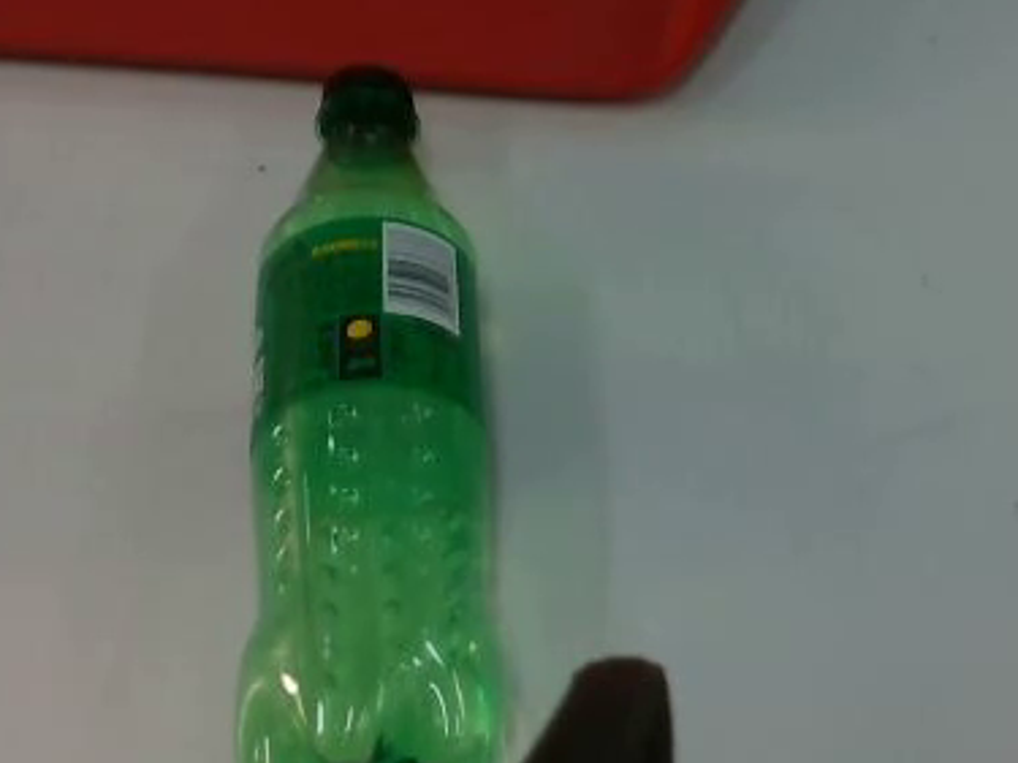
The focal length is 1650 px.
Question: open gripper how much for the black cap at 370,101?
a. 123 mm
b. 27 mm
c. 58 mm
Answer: b

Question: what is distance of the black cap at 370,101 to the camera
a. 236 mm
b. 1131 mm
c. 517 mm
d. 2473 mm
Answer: c

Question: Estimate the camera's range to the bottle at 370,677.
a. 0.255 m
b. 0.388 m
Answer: b

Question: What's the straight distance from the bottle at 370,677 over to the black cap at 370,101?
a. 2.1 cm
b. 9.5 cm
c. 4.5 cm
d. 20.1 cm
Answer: d

